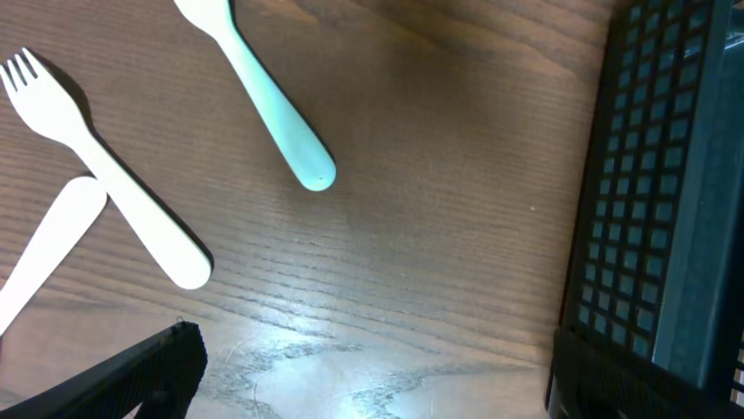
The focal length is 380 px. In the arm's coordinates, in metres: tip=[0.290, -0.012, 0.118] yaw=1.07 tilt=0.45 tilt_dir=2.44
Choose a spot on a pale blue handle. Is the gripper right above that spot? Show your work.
Pale blue handle: at (306, 155)
Going straight down, the gripper lands at: (351, 262)
Offset right in the image ≈ -0.027 m
Offset up in the image ≈ 0.063 m
Image right, in the arm's axes = (cos(yaw), sin(yaw)) = (cos(1.07), sin(1.07)) = (0.480, 0.877)
Image up, in the arm's axes = (-sin(yaw), cos(yaw)) = (-0.877, 0.480)
Move = offset right × image right + offset up × image up = -0.027 × (0.480, 0.877) + 0.063 × (-0.877, 0.480) = (-0.068, 0.007) m
New position = tip + move = (0.290, -0.012) + (-0.068, 0.007) = (0.222, -0.005) m
Length of the move = √((-0.068)² + 0.007²) = 0.068 m
Lined up (within 0.02 m)? 0.068 ≥ 0.02, so no
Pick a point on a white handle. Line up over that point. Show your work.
White handle: at (78, 204)
Going straight down, the gripper lands at: (351, 262)
Offset right in the image ≈ -0.153 m
Offset up in the image ≈ 0.034 m
Image right, in the arm's axes = (cos(yaw), sin(yaw)) = (cos(1.07), sin(1.07)) = (0.480, 0.877)
Image up, in the arm's axes = (-sin(yaw), cos(yaw)) = (-0.877, 0.480)
Move = offset right × image right + offset up × image up = -0.153 × (0.480, 0.877) + 0.034 × (-0.877, 0.480) = (-0.103, -0.118) m
New position = tip + move = (0.290, -0.012) + (-0.103, -0.118) = (0.187, -0.130) m
Length of the move = √((-0.103)² + (-0.118)²) = 0.157 m
Lined up already (within 0.02 m)? 0.157 ≥ 0.02, so no
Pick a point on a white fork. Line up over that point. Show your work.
White fork: at (48, 109)
Going straight down, the gripper lands at: (351, 262)
Offset right in the image ≈ -0.165 m
Offset up in the image ≈ 0.084 m
Image right, in the arm's axes = (cos(yaw), sin(yaw)) = (cos(1.07), sin(1.07)) = (0.480, 0.877)
Image up, in the arm's axes = (-sin(yaw), cos(yaw)) = (-0.877, 0.480)
Move = offset right × image right + offset up × image up = -0.165 × (0.480, 0.877) + 0.084 × (-0.877, 0.480) = (-0.153, -0.104) m
New position = tip + move = (0.290, -0.012) + (-0.153, -0.104) = (0.137, -0.116) m
Length of the move = √((-0.153)² + (-0.104)²) = 0.185 m
Lined up already (within 0.02 m)? 0.185 ≥ 0.02, so no
